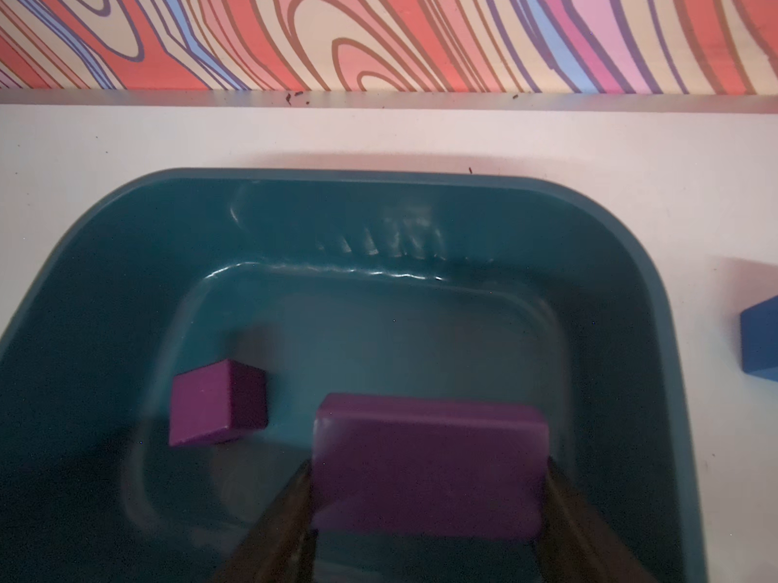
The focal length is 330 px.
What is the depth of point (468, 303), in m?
0.179
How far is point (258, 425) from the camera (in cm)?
16.4
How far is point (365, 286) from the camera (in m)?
0.190
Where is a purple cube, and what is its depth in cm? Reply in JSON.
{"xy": [421, 466], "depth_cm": 8.5}
